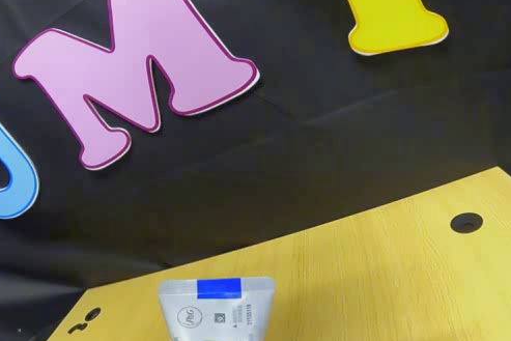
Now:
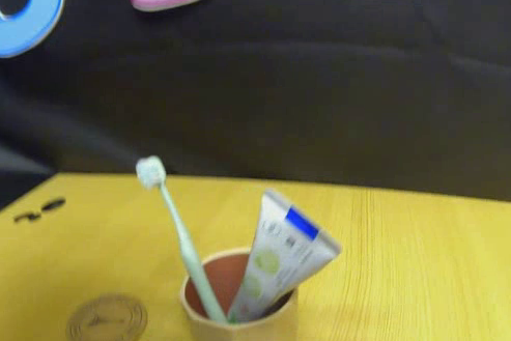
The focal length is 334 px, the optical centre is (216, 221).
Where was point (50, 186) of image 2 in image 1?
[84, 300]
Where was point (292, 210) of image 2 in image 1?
[202, 299]
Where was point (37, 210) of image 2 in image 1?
[83, 321]
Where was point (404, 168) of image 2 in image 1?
[320, 208]
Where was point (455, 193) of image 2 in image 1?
[369, 207]
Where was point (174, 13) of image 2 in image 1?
[115, 166]
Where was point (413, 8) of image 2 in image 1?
[260, 101]
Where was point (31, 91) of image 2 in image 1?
[41, 237]
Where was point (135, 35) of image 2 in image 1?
[96, 186]
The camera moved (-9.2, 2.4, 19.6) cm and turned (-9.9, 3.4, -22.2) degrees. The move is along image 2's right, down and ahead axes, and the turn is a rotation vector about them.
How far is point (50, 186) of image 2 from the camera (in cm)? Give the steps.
In image 1: (84, 300)
Lens distortion: too large to triangulate
Estimated depth ≈ 72.1 cm
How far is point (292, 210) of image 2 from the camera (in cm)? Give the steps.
In image 1: (202, 299)
Lens distortion: too large to triangulate
Estimated depth ≈ 14.9 cm
